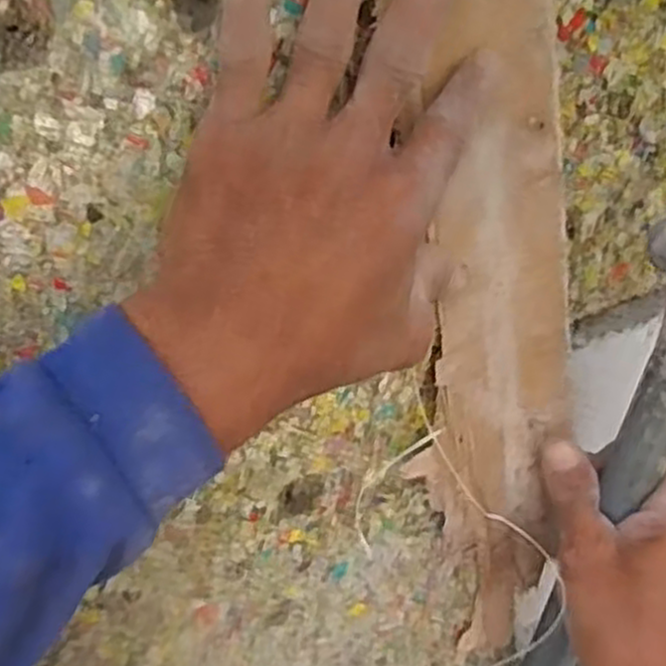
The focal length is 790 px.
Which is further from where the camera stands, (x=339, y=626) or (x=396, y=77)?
(x=339, y=626)

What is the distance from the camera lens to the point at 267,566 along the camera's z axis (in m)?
0.37

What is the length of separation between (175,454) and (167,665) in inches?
6.57

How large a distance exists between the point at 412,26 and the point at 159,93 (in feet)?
0.30

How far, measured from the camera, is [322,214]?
0.26 metres

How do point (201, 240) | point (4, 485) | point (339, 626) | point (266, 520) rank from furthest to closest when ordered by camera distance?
point (339, 626) → point (266, 520) → point (201, 240) → point (4, 485)

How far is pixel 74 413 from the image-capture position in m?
0.23

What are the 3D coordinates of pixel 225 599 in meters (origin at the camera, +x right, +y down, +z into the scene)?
(-0.048, 0.119, 0.363)

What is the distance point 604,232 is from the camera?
1.332 ft

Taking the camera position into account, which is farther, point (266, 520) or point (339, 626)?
point (339, 626)

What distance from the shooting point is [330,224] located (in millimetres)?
260

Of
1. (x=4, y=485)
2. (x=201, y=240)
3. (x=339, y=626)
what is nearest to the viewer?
(x=4, y=485)

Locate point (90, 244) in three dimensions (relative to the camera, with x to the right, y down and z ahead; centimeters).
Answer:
(-8.5, -3.2, 28.3)

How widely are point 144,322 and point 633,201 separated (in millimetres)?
279

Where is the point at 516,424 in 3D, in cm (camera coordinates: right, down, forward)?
(9.2, 4.5, 39.3)

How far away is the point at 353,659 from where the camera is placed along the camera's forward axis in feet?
1.34

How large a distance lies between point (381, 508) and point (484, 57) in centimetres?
21.3

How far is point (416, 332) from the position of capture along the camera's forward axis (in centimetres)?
29.0

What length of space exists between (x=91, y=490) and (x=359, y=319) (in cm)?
9.8

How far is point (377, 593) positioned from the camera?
15.94 inches

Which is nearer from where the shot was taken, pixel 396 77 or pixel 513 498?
pixel 396 77

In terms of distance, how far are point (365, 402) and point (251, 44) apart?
0.17m

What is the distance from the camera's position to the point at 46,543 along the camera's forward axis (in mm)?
226
